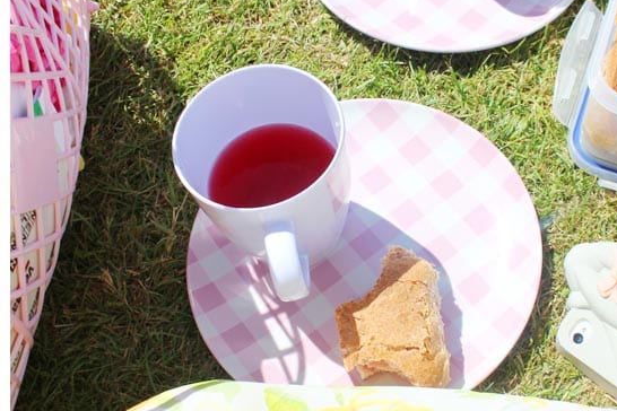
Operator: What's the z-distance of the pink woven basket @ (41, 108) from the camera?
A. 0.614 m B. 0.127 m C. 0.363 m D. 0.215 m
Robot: A
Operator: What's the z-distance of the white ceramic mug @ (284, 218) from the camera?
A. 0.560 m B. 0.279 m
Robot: A
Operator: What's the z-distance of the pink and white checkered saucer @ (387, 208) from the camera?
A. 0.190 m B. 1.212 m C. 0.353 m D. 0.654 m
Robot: D
